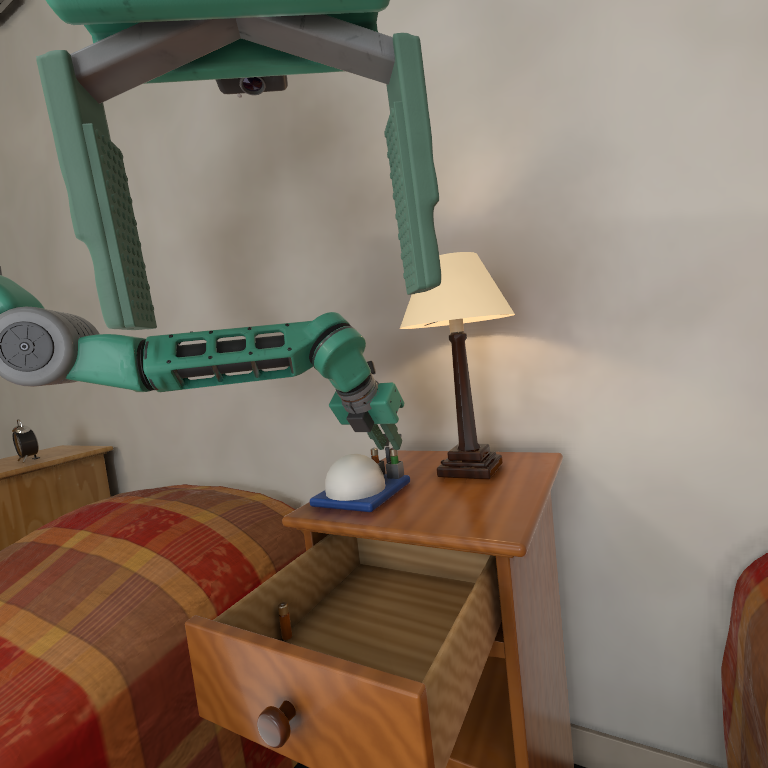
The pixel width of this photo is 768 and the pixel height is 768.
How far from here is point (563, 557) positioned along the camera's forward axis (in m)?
0.931

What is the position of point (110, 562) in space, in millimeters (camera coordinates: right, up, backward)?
(-581, -379, -910)

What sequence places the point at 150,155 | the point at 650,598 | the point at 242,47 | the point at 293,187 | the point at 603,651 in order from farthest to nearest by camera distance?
the point at 150,155, the point at 293,187, the point at 603,651, the point at 650,598, the point at 242,47

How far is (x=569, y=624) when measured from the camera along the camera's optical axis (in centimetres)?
94.3

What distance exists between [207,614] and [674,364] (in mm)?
1004

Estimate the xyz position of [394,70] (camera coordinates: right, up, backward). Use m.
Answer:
(0.004, 0.120, -0.164)

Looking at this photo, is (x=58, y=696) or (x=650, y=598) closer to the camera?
(x=58, y=696)

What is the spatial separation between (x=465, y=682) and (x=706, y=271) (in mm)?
765

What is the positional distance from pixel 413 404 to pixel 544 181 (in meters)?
0.556

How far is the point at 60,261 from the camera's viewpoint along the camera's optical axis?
171.8 centimetres

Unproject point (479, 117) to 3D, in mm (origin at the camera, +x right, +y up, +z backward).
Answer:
(201, 560, -900)

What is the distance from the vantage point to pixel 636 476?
0.845 metres

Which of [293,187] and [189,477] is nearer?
[293,187]

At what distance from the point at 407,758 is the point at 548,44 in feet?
3.656

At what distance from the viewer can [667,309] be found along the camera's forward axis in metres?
0.788

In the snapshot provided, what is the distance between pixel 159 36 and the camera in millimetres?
149

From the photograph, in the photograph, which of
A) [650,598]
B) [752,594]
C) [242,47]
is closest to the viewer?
[242,47]

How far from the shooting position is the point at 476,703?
719mm

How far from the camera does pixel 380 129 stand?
1008 mm

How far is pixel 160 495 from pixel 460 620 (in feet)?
3.368

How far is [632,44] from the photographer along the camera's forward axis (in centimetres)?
76.4

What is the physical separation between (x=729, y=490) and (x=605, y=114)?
0.726 m

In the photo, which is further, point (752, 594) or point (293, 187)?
point (293, 187)
